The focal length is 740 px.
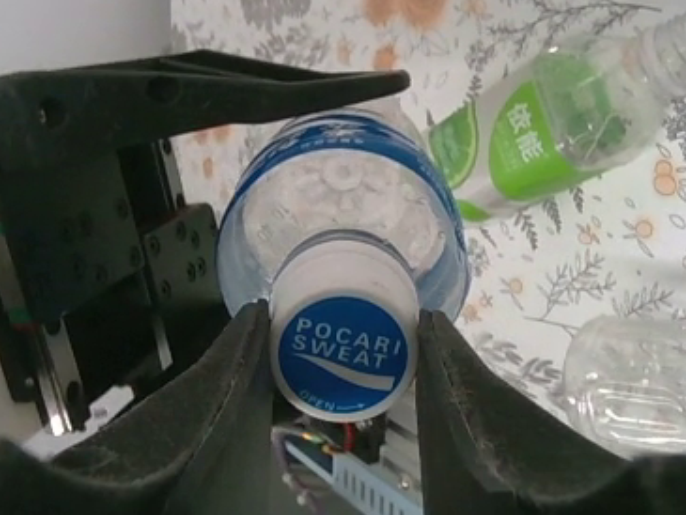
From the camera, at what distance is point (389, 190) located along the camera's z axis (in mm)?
168

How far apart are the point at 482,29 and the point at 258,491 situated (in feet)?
1.205

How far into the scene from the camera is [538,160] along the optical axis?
32.9 cm

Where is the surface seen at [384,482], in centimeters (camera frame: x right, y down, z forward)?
(3.1, 16.5, 55.1)

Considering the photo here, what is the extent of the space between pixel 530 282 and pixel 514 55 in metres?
0.126

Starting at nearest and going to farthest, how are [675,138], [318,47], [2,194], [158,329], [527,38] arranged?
1. [2,194]
2. [158,329]
3. [675,138]
4. [527,38]
5. [318,47]

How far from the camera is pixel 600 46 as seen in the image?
0.355 metres

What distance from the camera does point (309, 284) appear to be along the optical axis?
136mm

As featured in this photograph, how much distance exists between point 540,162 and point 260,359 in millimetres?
247

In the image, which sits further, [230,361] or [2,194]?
[2,194]

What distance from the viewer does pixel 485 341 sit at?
44.7 cm

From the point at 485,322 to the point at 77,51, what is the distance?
523mm

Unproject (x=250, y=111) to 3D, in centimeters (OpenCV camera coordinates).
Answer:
(-2.6, -4.1, 20.7)

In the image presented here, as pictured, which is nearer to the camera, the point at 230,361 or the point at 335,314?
the point at 230,361

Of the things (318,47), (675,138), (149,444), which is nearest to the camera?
(149,444)

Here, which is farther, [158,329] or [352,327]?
[158,329]

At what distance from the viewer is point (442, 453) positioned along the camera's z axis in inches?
3.51

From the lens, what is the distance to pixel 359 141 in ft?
0.555

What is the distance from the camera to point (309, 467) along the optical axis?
25.09 inches

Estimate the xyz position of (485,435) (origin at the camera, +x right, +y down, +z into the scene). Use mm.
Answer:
(16, 20, 83)

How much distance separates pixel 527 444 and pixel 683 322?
298mm

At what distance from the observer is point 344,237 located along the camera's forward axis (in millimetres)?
149

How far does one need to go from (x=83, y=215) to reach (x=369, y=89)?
90 mm
